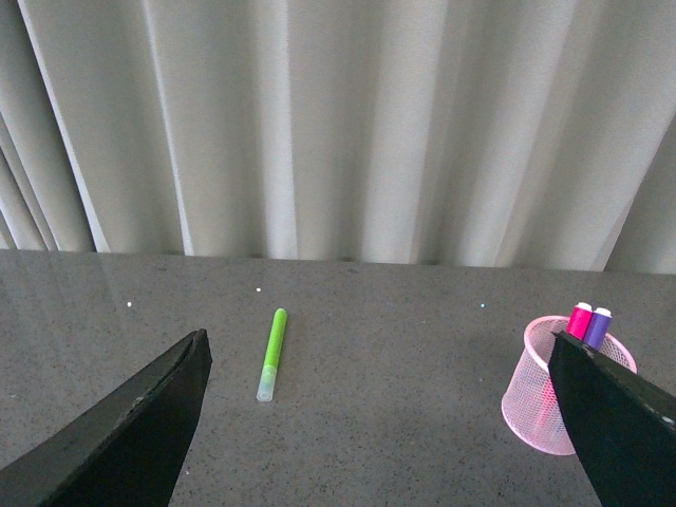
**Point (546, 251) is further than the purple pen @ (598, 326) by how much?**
337 mm.

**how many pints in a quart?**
2 pints

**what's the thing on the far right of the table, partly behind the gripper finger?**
A pink mesh cup holding markers.

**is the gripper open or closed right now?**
The gripper is open.

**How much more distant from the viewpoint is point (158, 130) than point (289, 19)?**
107 mm.

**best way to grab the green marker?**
Pinch it across the middle of its barrel.

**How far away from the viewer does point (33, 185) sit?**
583 mm.

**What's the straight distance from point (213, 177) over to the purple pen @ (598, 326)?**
496 mm.

